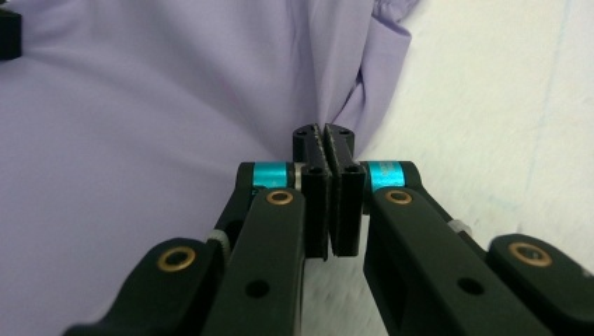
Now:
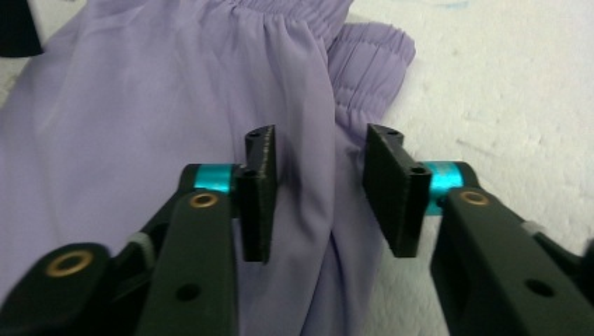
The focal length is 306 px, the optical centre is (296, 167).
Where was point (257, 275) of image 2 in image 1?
hidden
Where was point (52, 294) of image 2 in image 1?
on the gripper
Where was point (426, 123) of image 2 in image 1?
hidden
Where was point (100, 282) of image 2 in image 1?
on the gripper
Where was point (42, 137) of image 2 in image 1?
out of view
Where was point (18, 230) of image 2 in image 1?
out of view
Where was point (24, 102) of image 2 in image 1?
out of view
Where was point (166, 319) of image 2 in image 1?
on the gripper
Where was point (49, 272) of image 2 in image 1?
on the gripper
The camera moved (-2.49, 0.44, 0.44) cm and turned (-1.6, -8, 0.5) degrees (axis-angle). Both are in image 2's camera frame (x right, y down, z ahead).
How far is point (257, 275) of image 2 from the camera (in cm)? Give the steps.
In image 1: hidden, so can't triangulate
Depth by eye ≈ 9.0 cm
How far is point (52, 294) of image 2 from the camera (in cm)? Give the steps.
In image 1: it moves with the camera, so can't triangulate
Depth by eye ≈ 4.6 cm
